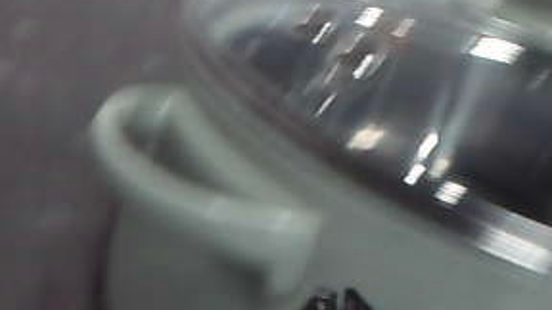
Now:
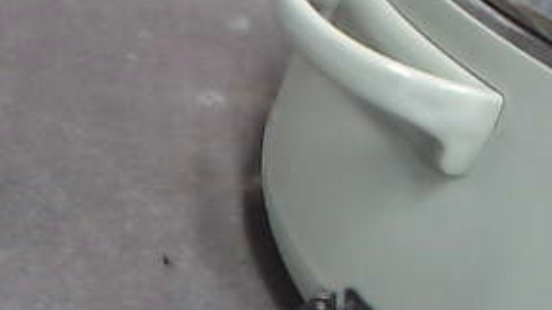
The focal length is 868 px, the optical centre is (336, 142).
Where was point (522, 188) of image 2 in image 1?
hidden
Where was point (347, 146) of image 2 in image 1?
[183, 272]
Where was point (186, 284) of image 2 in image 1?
out of view
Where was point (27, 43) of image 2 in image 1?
out of view
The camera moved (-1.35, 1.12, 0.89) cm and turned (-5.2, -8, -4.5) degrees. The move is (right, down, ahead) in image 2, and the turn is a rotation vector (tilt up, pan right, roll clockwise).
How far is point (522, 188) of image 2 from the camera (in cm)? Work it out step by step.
In image 1: hidden, so can't triangulate
Estimated depth ~ 21.0 cm
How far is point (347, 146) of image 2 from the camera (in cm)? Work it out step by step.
In image 1: (183, 272)
Lens distortion: small
Without the rotation = (183, 272) rotated by (5.2, 8, 4.5) degrees = (300, 184)
Disparity in x = 300 - 347 = -47 px
Pixels from centre = 300 - 336 = -36 px
Depth = (focal length * move right - pixels from centre * move ahead) / disparity = (868 * (-1.35) - (-36) * 0.89) / (-47) = (-1171.8 - (-32.04)) / (-47) = -1139.76 / (-47) = 24.3 cm
